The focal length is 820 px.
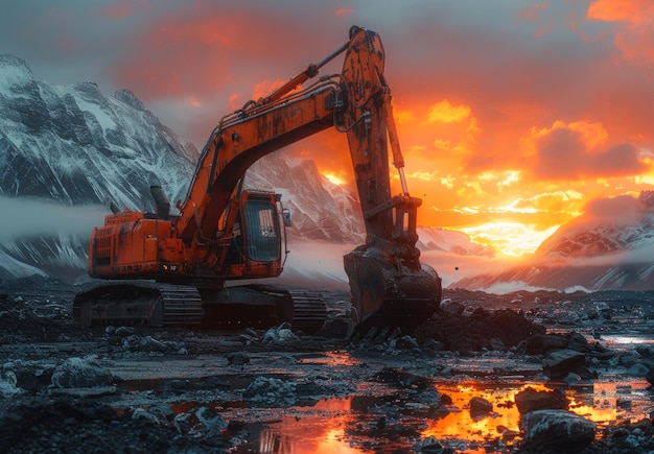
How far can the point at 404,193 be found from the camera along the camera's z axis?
13.2 meters

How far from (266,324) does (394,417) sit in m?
13.1

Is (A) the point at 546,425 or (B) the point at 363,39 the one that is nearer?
(A) the point at 546,425

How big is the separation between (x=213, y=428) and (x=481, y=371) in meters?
5.88

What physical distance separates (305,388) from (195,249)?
10983 mm

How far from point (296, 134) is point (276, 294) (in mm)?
5197

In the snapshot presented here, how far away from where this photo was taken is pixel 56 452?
510 centimetres

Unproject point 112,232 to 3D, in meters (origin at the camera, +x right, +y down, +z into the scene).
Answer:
(-5.39, 0.13, 20.59)

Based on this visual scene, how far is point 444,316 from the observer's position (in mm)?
16672

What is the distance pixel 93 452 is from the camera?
5.18m

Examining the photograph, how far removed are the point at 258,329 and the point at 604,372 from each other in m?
10.5

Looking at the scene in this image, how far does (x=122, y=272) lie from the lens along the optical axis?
787 inches

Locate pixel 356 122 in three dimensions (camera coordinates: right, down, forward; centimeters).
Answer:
(52, -183, 1441)

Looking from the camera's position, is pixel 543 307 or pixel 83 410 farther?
pixel 543 307

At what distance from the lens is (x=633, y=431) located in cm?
636

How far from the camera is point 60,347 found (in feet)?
49.7

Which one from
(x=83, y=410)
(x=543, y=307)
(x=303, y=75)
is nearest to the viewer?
(x=83, y=410)

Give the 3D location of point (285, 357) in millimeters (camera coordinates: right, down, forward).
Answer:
(-671, 2122, 13336)

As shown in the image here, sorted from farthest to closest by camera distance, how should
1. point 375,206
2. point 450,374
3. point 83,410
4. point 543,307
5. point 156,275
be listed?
1. point 543,307
2. point 156,275
3. point 375,206
4. point 450,374
5. point 83,410

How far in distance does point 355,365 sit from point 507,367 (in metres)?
2.24

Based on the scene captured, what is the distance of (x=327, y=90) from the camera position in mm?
15078

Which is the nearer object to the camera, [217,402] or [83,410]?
[83,410]

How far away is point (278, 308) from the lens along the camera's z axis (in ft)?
65.6
